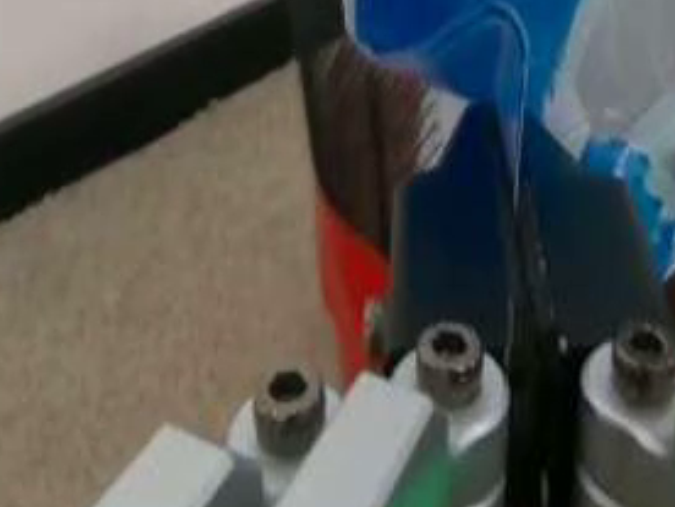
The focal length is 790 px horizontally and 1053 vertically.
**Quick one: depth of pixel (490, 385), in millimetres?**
91

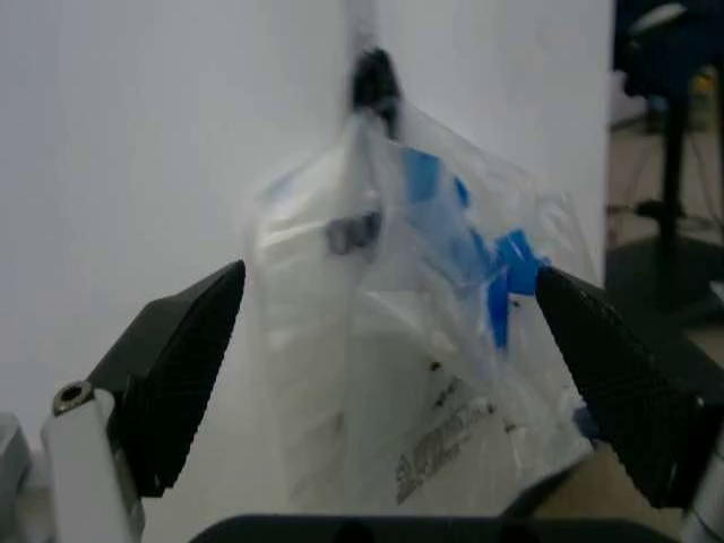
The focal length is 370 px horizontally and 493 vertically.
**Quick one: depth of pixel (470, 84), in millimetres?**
467

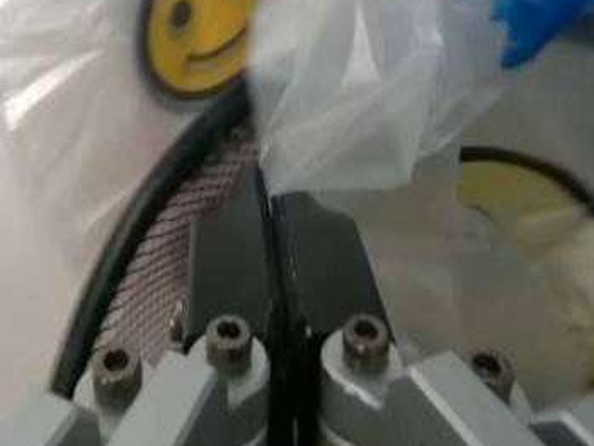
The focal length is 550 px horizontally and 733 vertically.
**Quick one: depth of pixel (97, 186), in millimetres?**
371

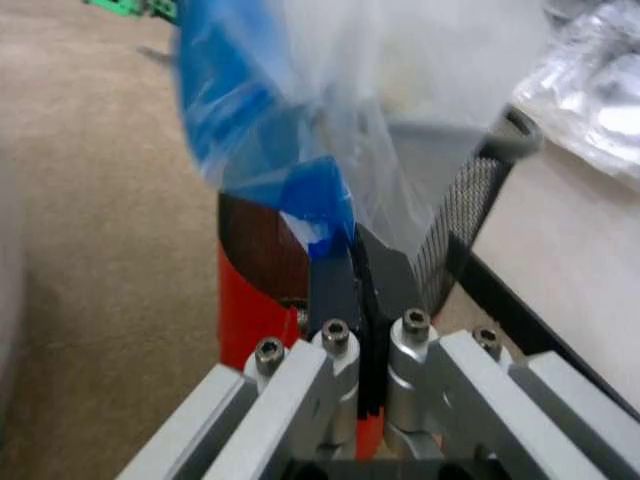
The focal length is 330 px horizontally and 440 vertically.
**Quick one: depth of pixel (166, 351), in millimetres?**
367

